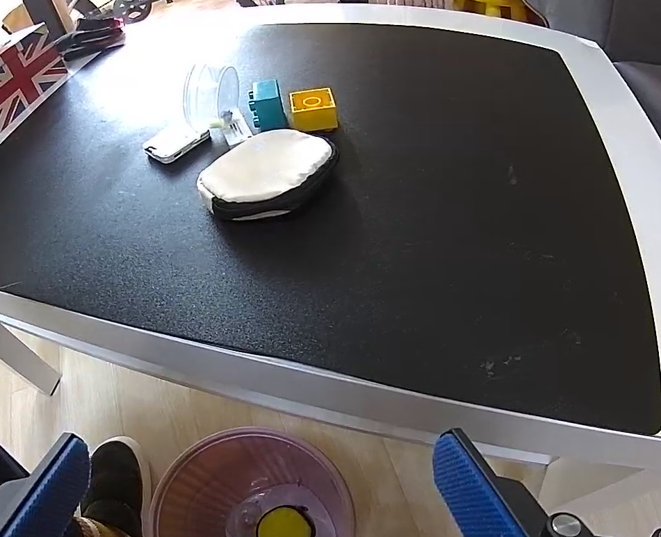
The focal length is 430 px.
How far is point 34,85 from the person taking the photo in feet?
1.514

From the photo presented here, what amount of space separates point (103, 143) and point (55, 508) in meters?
0.358

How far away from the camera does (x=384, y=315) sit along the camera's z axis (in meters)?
0.211

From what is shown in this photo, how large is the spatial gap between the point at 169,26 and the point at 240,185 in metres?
0.491

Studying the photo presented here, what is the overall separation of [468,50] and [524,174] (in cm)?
21.9

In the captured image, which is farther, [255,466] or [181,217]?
[255,466]

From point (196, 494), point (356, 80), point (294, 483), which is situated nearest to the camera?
point (356, 80)

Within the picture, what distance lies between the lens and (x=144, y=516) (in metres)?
0.509

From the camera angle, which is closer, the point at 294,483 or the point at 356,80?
the point at 356,80

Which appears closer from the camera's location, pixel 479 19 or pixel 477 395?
pixel 477 395

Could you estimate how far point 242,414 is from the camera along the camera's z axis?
0.634 metres

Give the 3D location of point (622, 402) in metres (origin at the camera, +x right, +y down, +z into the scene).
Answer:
(0.151, 0.060, 0.171)

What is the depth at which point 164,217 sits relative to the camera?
26.9cm

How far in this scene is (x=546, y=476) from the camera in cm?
36.1

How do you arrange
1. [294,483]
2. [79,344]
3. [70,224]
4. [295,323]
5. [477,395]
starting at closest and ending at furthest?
[477,395]
[295,323]
[79,344]
[70,224]
[294,483]

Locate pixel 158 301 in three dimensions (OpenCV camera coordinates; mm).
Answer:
(-96, 17, 225)

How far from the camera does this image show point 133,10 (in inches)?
52.38

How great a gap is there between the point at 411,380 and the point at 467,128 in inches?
8.32

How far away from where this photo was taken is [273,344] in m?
0.204

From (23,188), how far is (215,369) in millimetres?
283

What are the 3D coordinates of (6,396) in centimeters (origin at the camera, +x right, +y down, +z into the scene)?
(-65.3, 24.8, 65.7)

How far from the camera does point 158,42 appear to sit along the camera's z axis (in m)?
0.517

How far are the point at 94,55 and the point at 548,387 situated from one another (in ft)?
2.307
